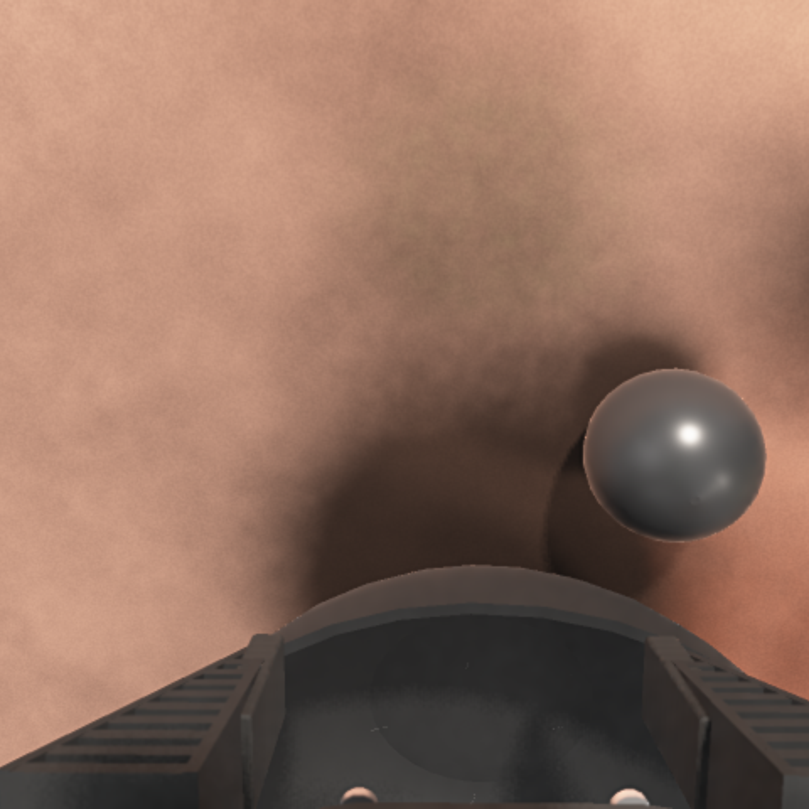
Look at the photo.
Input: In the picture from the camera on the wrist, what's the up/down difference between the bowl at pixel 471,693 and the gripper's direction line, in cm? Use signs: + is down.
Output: +5.1
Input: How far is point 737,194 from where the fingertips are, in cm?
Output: 12.9
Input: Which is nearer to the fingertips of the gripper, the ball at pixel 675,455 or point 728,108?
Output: ball at pixel 675,455
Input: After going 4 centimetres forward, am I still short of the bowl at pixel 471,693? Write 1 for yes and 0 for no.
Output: 1
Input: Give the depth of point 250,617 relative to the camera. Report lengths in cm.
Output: 24.4
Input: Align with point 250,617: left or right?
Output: left
